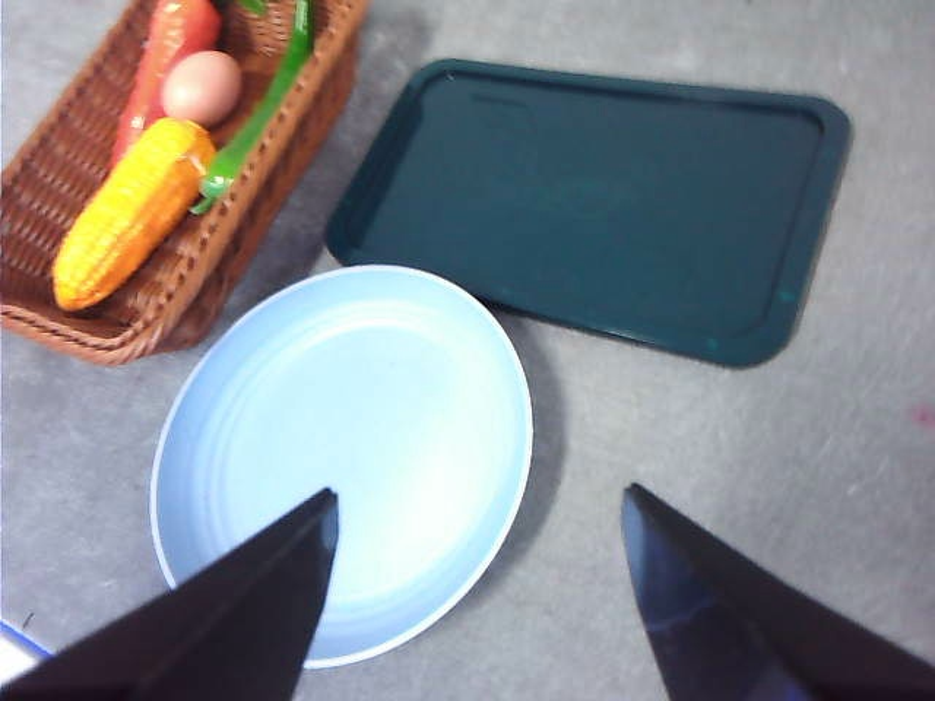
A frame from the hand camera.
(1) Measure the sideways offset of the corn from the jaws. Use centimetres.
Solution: 19.9 cm to the left
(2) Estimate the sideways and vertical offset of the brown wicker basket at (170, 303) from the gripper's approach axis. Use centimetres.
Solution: 15.7 cm to the left, 2.8 cm down
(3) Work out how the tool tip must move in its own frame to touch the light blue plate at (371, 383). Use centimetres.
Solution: 5.9 cm to the left, 7.5 cm down, 22.3 cm forward
